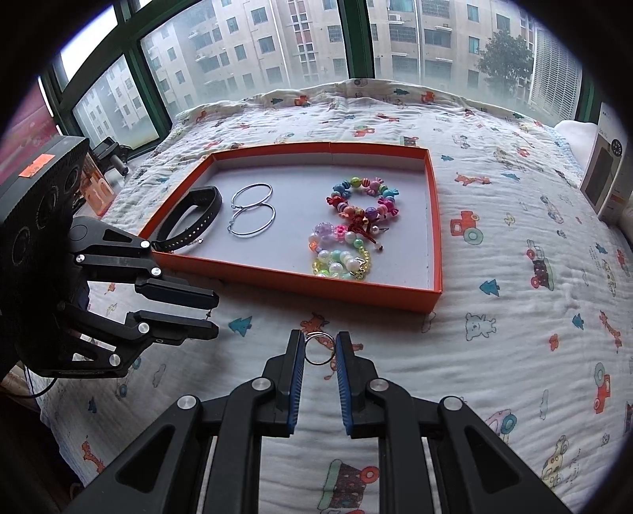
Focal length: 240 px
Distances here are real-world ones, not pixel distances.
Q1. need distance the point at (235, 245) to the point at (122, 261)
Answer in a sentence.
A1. That's roughly 113 millimeters.

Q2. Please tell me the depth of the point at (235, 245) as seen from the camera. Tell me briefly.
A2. About 226 millimeters.

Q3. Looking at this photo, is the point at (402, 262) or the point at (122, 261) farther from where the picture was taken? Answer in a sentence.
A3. The point at (402, 262) is further away.

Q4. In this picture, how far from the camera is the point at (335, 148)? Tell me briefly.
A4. 267 millimeters, roughly.

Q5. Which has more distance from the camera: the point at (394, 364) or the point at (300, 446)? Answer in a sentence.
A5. The point at (394, 364) is deeper.

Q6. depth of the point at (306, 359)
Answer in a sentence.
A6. The camera is 153 millimeters from the point at (306, 359).

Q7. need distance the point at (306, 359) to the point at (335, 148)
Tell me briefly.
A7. Approximately 239 millimeters.

